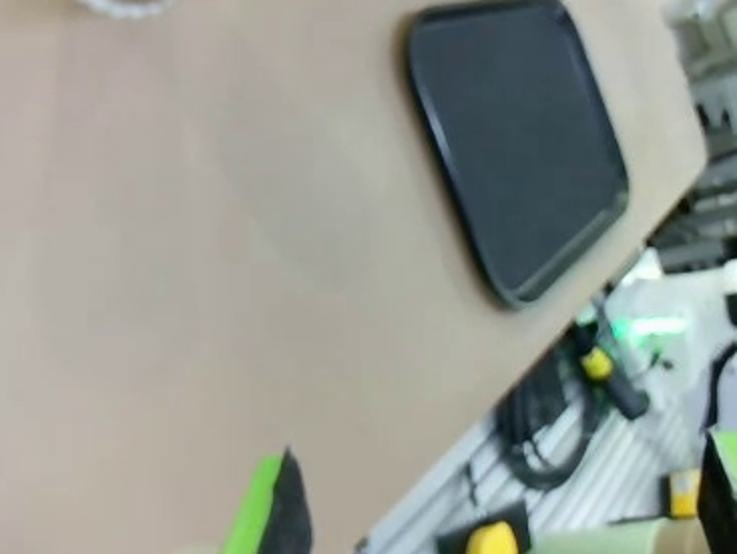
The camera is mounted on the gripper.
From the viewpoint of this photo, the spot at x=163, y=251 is 40.8 cm away.
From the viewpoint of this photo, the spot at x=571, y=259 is 67.9 cm away.
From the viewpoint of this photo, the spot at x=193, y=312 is 41.9 cm away.
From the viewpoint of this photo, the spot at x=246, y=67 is 47.2 cm away.
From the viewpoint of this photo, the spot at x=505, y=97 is 64.9 cm away.
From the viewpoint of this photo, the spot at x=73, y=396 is 34.1 cm away.
